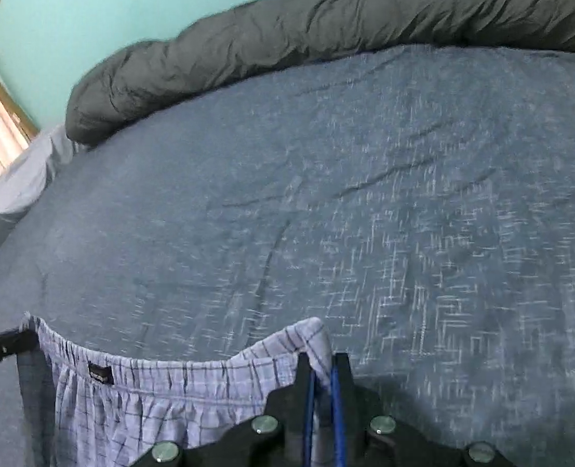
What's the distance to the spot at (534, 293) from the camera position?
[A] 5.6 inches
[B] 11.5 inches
[A] 5.6 inches
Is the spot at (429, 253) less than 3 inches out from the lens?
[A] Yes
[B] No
[B] No
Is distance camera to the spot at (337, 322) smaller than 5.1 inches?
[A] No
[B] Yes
[A] No
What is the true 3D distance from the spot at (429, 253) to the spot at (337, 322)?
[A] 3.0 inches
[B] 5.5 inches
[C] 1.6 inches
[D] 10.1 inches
[A] 3.0 inches
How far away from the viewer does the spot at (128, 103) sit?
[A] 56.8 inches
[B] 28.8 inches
[B] 28.8 inches
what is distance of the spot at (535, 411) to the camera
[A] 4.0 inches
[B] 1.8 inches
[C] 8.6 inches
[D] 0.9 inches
[A] 4.0 inches
